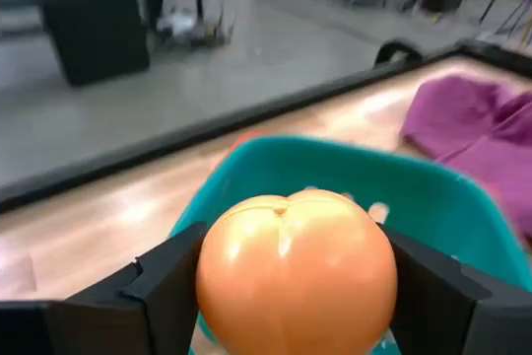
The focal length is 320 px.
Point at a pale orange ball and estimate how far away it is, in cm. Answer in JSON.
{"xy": [297, 267], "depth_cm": 7.2}
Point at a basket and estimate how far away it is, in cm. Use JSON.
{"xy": [445, 213], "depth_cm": 21.7}
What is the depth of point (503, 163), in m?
0.339
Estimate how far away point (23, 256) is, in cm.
26.2
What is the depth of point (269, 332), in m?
0.071
